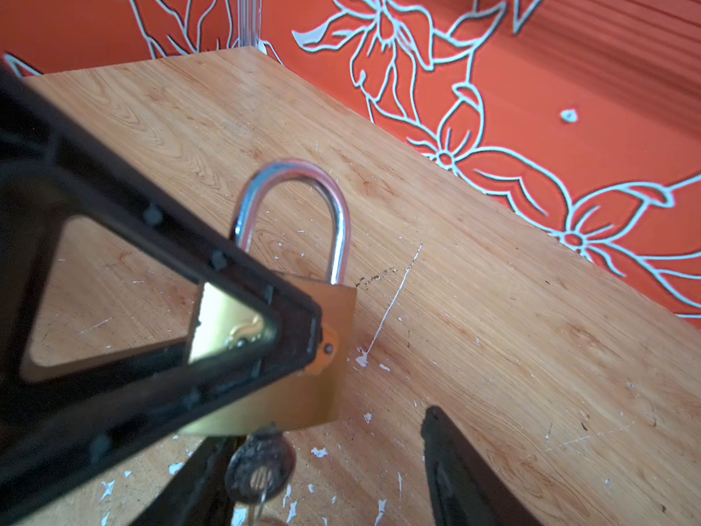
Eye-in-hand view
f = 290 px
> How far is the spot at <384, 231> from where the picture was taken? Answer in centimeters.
I'd say 37.6 cm.
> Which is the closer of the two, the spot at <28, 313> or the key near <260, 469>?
That would be the spot at <28, 313>.
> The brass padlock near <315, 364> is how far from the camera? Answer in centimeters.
8.5 cm from the camera.
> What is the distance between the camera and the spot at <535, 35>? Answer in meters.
Depth: 0.392 m.
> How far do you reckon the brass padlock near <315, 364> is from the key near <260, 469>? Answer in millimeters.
About 29 mm.
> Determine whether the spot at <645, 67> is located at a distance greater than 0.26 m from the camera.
yes
